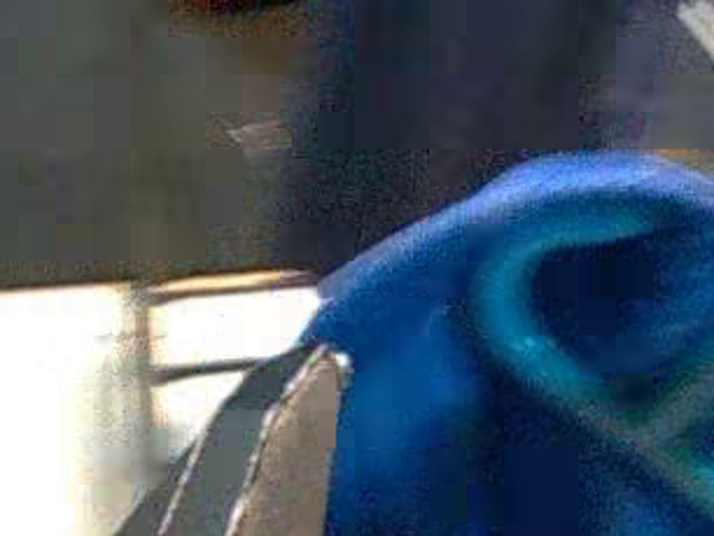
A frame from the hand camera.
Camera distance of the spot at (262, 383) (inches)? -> 3.8 inches.
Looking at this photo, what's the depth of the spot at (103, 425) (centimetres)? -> 102.7 centimetres.
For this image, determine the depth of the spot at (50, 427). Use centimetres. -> 102.1 centimetres.
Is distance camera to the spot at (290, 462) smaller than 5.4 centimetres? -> No.
